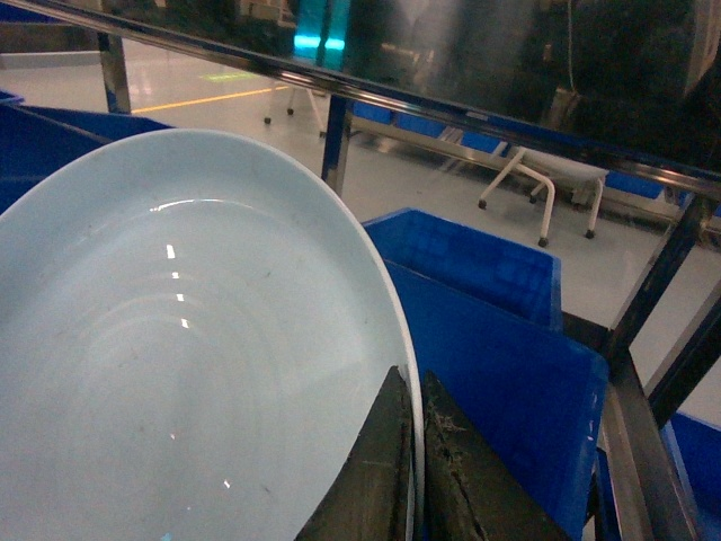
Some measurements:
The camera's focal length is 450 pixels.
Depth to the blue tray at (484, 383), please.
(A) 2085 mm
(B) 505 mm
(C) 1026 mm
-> (B) 505 mm
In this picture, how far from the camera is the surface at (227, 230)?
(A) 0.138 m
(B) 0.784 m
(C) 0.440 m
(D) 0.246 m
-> (A) 0.138 m
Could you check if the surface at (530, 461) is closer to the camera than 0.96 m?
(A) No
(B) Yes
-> (B) Yes
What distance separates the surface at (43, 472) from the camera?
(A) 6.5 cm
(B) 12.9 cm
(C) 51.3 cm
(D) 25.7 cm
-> (B) 12.9 cm
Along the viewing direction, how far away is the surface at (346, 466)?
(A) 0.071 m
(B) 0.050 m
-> (A) 0.071 m
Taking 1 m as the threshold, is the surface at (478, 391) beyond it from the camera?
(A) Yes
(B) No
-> (B) No
